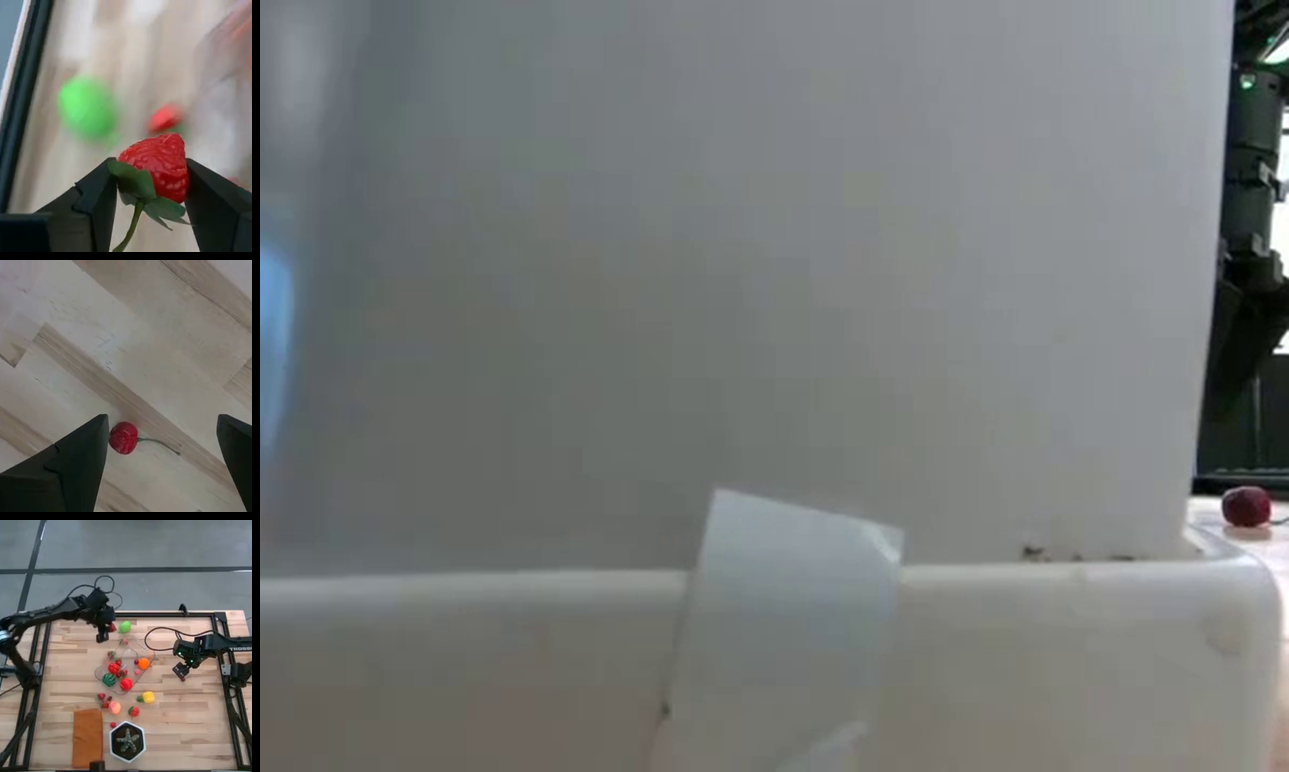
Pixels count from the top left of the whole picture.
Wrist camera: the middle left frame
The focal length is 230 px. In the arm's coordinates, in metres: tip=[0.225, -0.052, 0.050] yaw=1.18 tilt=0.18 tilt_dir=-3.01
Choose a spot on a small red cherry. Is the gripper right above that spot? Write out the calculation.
Small red cherry: at (124, 438)
Spot straight below the gripper: (169, 393)
Gap right in the picture ≈ -0.032 m
Gap up in the picture ≈ -0.028 m
Picture right, in the arm's axes = (cos(yaw), sin(yaw)) = (cos(1.18), sin(1.18)) = (0.381, 0.925)
Picture up, in the arm's axes = (-sin(yaw), cos(yaw)) = (-0.925, 0.381)
Move = gap right × picture right + gap up × picture up = -0.032 × (0.381, 0.925) + (-0.028) × (-0.925, 0.381) = (0.014, -0.040) m
New position = tip + move = (0.225, -0.052) + (0.014, -0.040) = (0.239, -0.092) m
Distance to move = √(0.014² + (-0.040)²) = 0.042 m
Lined up (within 0.02 m)? 0.042 ≥ 0.02, so no
